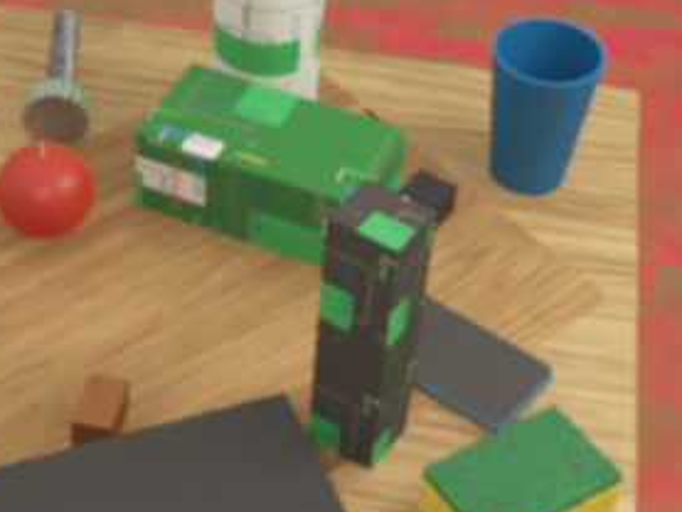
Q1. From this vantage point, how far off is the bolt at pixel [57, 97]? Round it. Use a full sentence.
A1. The camera depth at the bolt at pixel [57, 97] is 118 cm.

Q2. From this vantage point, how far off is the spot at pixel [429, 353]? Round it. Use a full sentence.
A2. The distance between the lens and the spot at pixel [429, 353] is 108 cm.

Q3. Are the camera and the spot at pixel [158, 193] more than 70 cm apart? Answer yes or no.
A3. Yes

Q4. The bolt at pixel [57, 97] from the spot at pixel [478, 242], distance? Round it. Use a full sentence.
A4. distance from the bolt at pixel [57, 97] to the spot at pixel [478, 242] is roughly 31 cm

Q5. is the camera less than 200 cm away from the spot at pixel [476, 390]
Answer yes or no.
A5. Yes

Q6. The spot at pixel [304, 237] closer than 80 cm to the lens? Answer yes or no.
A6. No

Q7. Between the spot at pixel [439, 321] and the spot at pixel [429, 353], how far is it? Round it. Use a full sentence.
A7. The Euclidean distance from the spot at pixel [429, 353] to the spot at pixel [439, 321] measures 3 cm.

